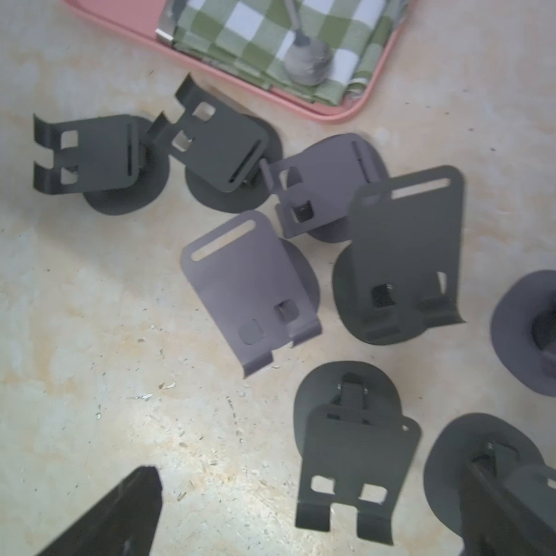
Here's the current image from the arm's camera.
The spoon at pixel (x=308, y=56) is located 273 mm from the end effector's fingertips.
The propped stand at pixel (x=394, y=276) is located 112 mm from the end effector's fingertips.
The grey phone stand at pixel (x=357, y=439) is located 70 mm from the end effector's fingertips.
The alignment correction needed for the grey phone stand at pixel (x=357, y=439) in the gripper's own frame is 23 mm right and 44 mm down.
